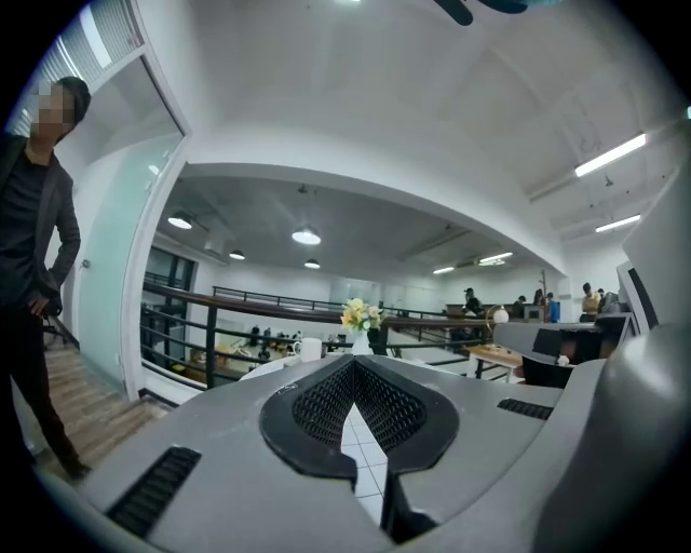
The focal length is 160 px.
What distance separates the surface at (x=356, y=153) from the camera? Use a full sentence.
Relative to the camera, the surface at (x=356, y=153) sits at a depth of 1.38 metres.

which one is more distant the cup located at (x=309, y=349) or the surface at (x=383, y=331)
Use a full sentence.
From the camera's viewpoint, the farther of the cup located at (x=309, y=349) and the surface at (x=383, y=331) is the surface at (x=383, y=331).

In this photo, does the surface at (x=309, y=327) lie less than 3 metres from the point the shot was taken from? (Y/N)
N.

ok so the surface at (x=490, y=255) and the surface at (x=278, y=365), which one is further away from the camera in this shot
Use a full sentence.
Of the pair the surface at (x=490, y=255) and the surface at (x=278, y=365), the one farther out is the surface at (x=490, y=255).

